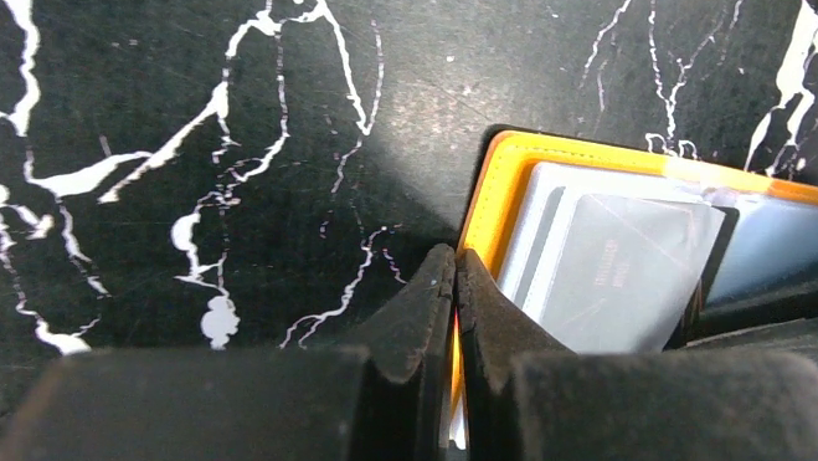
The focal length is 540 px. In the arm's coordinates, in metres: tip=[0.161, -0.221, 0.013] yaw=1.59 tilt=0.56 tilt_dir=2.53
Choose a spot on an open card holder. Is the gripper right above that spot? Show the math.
Open card holder: pixel (489, 203)
Going straight down, the gripper lands at: (450, 255)
Error right in the image ≈ 0.009 m
Error up in the image ≈ 0.016 m
Image right, in the arm's axes = (cos(yaw), sin(yaw)) = (cos(1.59), sin(1.59)) = (-0.019, 1.000)
Image up, in the arm's axes = (-sin(yaw), cos(yaw)) = (-1.000, -0.019)
Move = error right * image right + error up * image up = 0.009 * (-0.019, 1.000) + 0.016 * (-1.000, -0.019) = (-0.016, 0.009) m
Target = tip + move = (0.161, -0.221) + (-0.016, 0.009) = (0.145, -0.212) m
Length of the move = sqrt((-0.016)^2 + 0.009^2) = 0.018 m
Lined up (within 0.02 m)? 0.018 < 0.02, so yes
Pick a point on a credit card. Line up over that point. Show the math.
Credit card: pixel (622, 265)
Going straight down, the gripper lands at: (450, 255)
Error right in the image ≈ 0.050 m
Error up in the image ≈ -0.007 m
Image right, in the arm's axes = (cos(yaw), sin(yaw)) = (cos(1.59), sin(1.59)) = (-0.019, 1.000)
Image up, in the arm's axes = (-sin(yaw), cos(yaw)) = (-1.000, -0.019)
Move = error right * image right + error up * image up = 0.050 * (-0.019, 1.000) + (-0.007) * (-1.000, -0.019) = (0.006, 0.050) m
Target = tip + move = (0.161, -0.221) + (0.006, 0.050) = (0.167, -0.171) m
Length of the move = sqrt(0.006^2 + 0.050^2) = 0.050 m
Lined up to begin with (within 0.02 m)? 0.050 >= 0.02, so no
